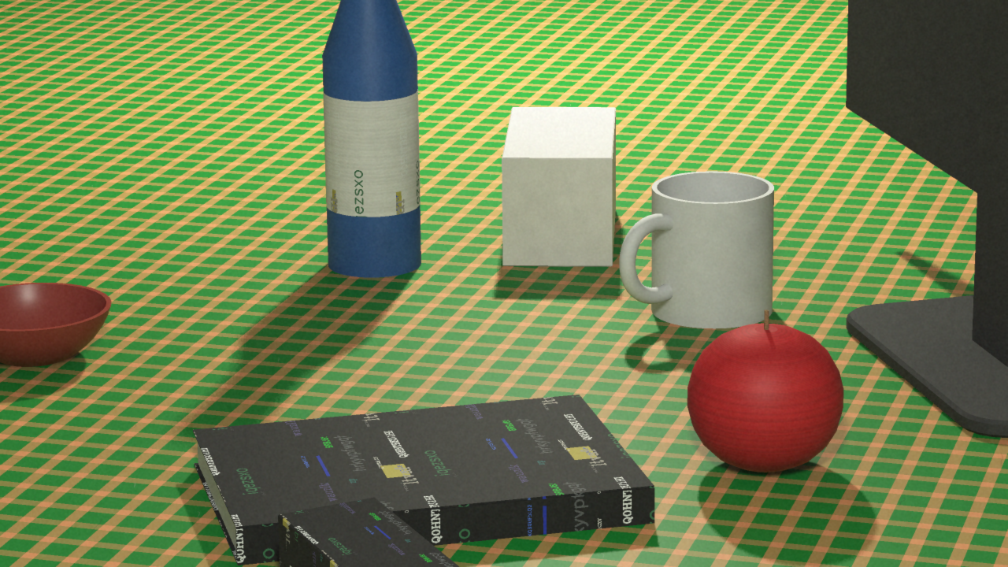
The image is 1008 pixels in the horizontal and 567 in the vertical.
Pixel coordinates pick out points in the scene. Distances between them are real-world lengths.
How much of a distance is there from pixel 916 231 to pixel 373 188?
37.1 centimetres

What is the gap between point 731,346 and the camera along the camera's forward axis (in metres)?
1.614

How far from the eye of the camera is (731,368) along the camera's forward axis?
160.4 centimetres

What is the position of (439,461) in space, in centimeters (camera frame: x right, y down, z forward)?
(-3.3, 9.2, 159.9)

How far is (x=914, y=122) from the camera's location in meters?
1.942

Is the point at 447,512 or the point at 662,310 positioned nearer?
the point at 447,512

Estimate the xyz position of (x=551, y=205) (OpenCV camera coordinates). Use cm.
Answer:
(3.0, -4.9, 198.4)

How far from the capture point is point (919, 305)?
6.154 feet

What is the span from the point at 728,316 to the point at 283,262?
313 mm

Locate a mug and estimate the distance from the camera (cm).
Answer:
[705, 250], 185.6 cm

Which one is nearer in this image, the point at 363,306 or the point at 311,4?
the point at 363,306

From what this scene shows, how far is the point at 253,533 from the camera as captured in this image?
151.8 cm

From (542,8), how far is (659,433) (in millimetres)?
1103

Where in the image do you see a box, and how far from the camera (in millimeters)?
(559, 187), 1980 millimeters

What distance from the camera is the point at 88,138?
2.325 m

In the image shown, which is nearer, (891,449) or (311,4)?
(891,449)

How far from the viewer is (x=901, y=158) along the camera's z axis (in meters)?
2.243

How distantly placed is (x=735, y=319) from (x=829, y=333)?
57 mm

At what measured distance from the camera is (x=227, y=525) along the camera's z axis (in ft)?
5.123
